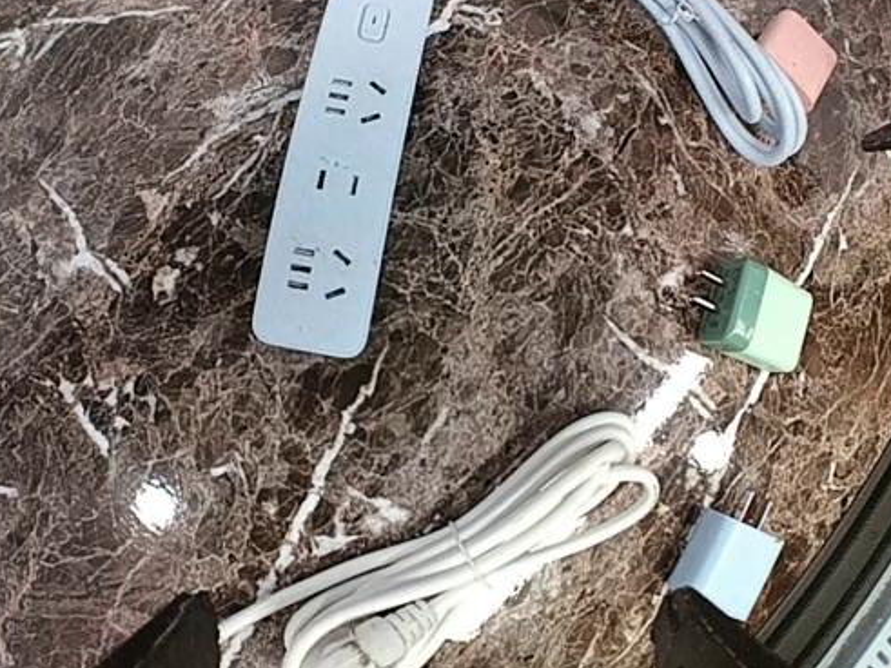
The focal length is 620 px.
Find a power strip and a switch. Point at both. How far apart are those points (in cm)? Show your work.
Power strip: pixel (342, 167), depth ≈ 23.4 cm
Switch: pixel (374, 22), depth ≈ 23.8 cm
Offset across the image ≈ 6.4 cm
Depth offset = 23.8 - 23.4 = 0.4 cm
Distance = sqrt(offset across the image^2 + depth offset^2) = sqrt(6.4^2 + 0.4^2) = 6.4 cm
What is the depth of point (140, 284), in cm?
24.9
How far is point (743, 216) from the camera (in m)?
0.280
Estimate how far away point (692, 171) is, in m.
0.279
